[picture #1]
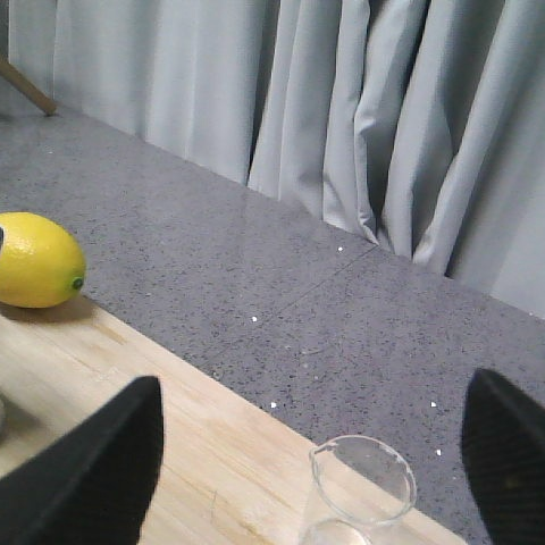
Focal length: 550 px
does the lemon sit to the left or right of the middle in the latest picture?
left
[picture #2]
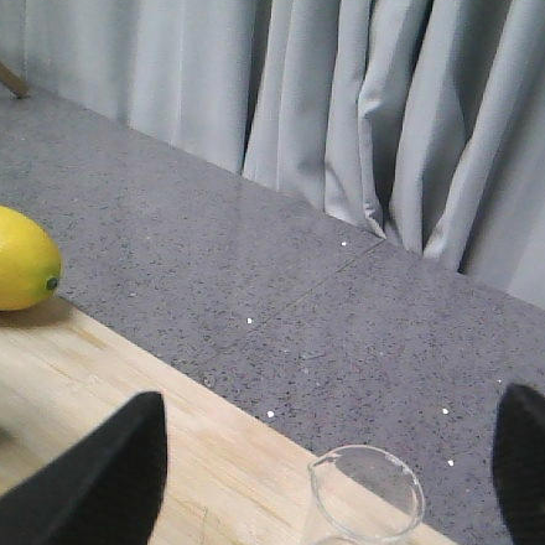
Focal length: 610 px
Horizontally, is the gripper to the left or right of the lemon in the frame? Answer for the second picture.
right
